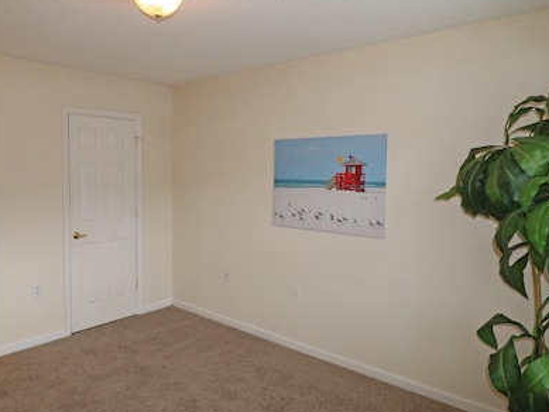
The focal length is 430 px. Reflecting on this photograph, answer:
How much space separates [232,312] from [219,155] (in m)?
1.52

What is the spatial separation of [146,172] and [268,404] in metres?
2.57

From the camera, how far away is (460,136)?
2736 mm

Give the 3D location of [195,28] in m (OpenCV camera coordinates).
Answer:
(-0.50, -1.11, 2.60)

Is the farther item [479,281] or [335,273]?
[335,273]

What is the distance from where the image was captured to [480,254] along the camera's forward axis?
8.90 ft

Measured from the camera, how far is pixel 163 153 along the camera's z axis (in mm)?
4466

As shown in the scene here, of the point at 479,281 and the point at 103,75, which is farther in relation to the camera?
the point at 103,75

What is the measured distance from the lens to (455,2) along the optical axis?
228cm

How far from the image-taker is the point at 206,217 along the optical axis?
14.0 ft

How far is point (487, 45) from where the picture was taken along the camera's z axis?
2.61 meters

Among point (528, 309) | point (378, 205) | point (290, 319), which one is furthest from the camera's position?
point (290, 319)

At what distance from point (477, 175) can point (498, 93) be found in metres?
0.83

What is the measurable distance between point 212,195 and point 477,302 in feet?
8.06

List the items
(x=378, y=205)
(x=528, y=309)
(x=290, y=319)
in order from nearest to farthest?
(x=528, y=309) → (x=378, y=205) → (x=290, y=319)

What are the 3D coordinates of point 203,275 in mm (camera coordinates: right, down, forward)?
(-736, 711, 4346)

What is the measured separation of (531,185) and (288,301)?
2302 millimetres

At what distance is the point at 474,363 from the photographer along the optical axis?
279cm

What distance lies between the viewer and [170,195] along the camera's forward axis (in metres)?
4.58

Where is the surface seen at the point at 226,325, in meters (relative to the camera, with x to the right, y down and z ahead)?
(-0.48, 1.15, 4.14)

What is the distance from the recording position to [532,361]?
1.96 metres

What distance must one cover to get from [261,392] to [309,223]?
1296 millimetres
